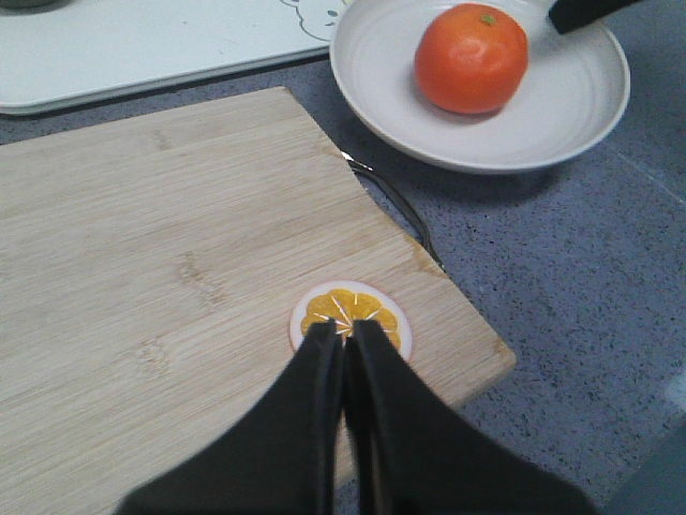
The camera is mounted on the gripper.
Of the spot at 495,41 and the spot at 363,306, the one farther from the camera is the spot at 495,41.
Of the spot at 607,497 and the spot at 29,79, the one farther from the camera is the spot at 29,79.
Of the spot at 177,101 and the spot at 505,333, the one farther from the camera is the spot at 177,101.
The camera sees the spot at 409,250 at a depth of 29.1 centimetres.
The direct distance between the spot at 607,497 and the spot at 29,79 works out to 41.1 centimetres.
